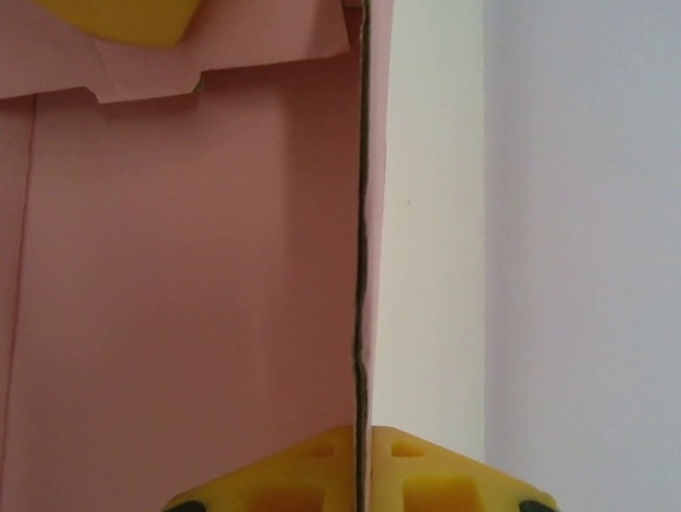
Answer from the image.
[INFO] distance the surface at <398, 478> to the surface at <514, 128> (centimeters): 48.1
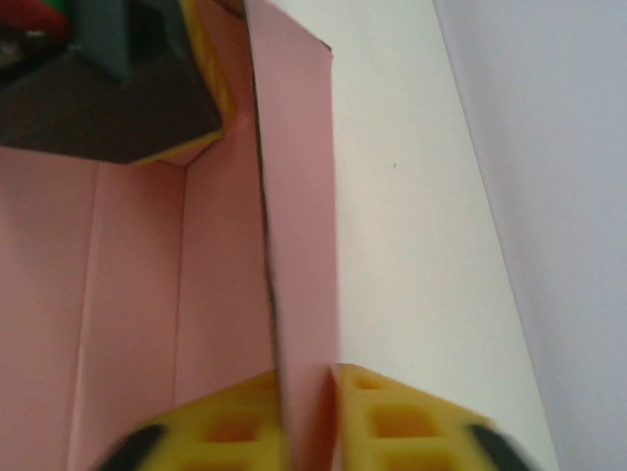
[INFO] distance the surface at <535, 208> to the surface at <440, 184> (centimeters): 16.7
